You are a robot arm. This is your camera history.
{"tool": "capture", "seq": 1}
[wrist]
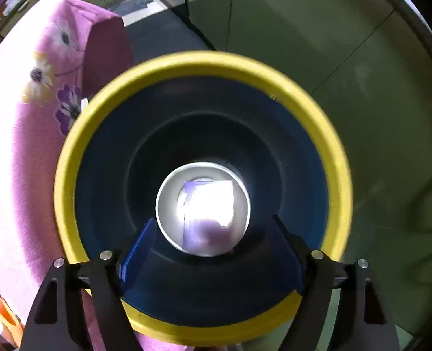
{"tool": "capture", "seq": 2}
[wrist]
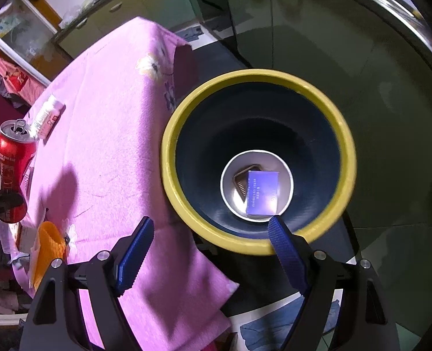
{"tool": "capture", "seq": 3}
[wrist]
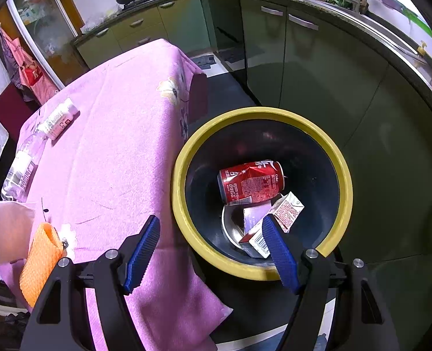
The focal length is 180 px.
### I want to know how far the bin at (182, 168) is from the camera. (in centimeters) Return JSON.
{"answer_cm": 22}

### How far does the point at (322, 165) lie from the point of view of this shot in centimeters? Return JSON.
{"answer_cm": 23}

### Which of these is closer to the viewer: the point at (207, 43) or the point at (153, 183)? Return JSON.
{"answer": "point at (153, 183)"}

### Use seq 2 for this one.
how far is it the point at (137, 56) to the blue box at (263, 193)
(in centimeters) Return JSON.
{"answer_cm": 31}

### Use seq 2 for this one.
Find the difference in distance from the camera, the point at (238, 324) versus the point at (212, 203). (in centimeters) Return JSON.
{"answer_cm": 37}

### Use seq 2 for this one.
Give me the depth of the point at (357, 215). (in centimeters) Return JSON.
{"answer_cm": 54}

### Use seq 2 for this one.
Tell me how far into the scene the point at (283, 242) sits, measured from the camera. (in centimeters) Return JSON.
{"answer_cm": 9}

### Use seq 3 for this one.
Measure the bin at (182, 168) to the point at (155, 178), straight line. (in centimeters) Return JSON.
{"answer_cm": 5}

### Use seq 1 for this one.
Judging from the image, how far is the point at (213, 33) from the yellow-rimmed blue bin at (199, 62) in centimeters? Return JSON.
{"answer_cm": 78}

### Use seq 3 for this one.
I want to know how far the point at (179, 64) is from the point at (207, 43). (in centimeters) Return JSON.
{"answer_cm": 164}

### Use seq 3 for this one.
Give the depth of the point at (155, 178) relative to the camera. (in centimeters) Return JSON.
{"answer_cm": 17}

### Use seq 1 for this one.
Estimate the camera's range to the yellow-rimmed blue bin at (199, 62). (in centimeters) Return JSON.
{"answer_cm": 11}

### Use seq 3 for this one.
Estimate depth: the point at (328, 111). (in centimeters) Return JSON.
{"answer_cm": 46}

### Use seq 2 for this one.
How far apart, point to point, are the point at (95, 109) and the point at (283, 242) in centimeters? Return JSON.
{"answer_cm": 27}

